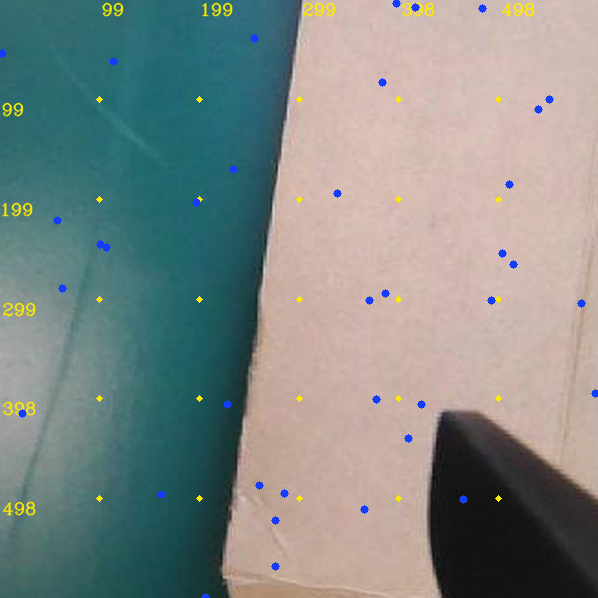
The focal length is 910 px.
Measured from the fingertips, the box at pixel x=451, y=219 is 19 cm away.
